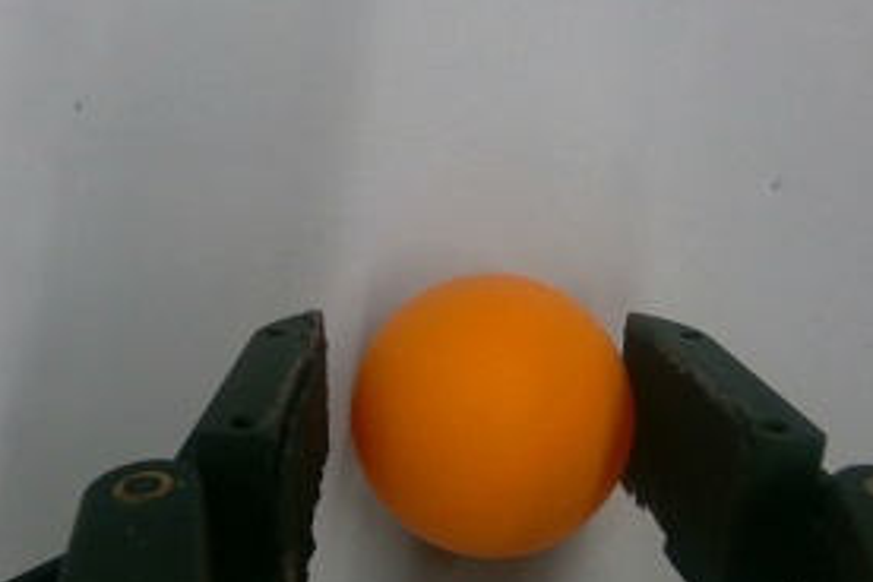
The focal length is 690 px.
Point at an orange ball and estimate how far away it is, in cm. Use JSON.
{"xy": [495, 415], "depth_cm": 7.5}
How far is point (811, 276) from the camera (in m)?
0.121
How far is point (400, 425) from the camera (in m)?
0.079
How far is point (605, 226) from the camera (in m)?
0.123
